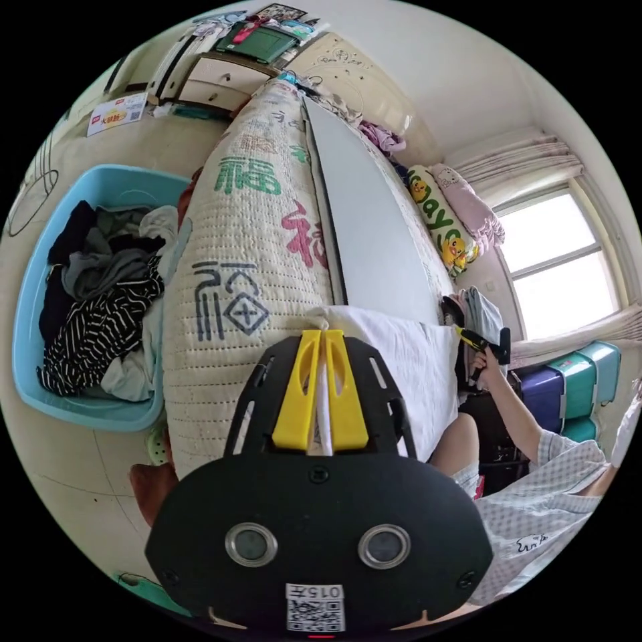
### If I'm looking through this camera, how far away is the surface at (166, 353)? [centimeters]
Roughly 16.5 cm from the viewpoint.

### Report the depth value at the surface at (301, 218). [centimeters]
About 28.3 cm.

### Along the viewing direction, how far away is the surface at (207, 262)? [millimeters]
Roughly 181 mm from the viewpoint.

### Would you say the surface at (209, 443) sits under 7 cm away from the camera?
No

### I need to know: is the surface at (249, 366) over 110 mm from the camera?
Yes

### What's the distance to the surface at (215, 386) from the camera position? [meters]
I'd estimate 0.155 m.

